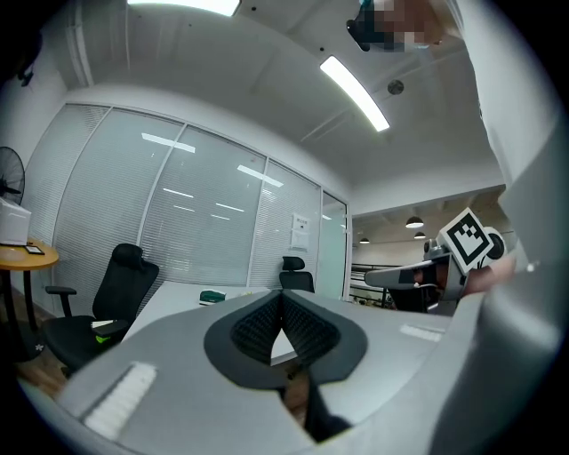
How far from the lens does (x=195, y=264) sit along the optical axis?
109.2 centimetres

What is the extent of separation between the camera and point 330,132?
7.741 ft

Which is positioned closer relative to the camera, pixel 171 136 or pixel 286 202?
pixel 171 136

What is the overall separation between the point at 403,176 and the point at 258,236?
307.2 centimetres

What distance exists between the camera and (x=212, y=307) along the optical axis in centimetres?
7.3

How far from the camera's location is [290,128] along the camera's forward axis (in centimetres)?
210.0

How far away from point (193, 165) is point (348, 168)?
344.1 centimetres

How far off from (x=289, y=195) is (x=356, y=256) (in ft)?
17.335

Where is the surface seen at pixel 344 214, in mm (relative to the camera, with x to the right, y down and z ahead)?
(1381, -250, 2808)

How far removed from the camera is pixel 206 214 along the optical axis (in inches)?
47.70

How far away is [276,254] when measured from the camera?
1.619 m

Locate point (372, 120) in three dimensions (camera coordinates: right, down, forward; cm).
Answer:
(123.5, -144.0, 133.4)

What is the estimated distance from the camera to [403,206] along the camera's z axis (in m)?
2.077

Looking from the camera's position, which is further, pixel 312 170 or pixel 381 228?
pixel 381 228

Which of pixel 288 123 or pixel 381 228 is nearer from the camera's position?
pixel 288 123

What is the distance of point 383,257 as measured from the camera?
486.8 centimetres

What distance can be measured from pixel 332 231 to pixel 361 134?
2.141m

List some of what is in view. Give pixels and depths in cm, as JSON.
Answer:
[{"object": "green box", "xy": [211, 296], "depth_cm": 71.8}]
